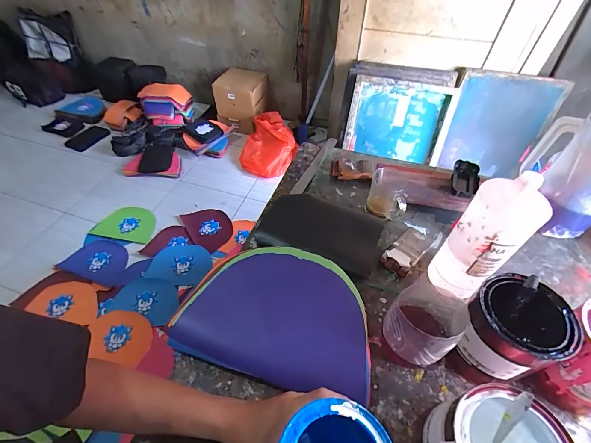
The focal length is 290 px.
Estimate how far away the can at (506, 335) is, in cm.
40.3
